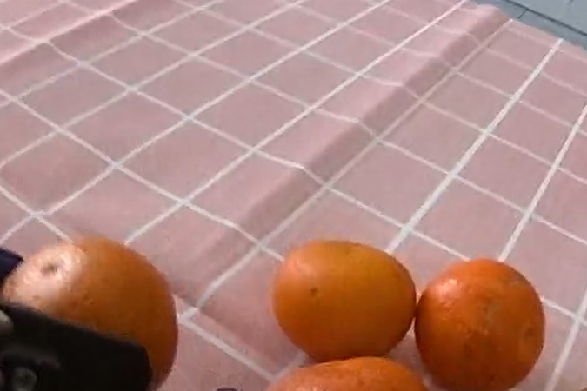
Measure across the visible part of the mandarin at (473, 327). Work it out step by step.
Physical size: about 4.0 cm
Edge pixels: (415, 327), (544, 327)
Size in pixels = 544 - 415 = 129 px
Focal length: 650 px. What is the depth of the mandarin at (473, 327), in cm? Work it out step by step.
Depth = focal length * physical size / size in pixels = 650 * 4.0 / 129 = 20.2 cm
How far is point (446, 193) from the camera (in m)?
0.28
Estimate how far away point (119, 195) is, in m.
0.24
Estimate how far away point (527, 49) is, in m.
0.40
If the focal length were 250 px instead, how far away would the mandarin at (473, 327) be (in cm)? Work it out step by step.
Depth = focal length * physical size / size in pixels = 250 * 4.0 / 129 = 7.8 cm
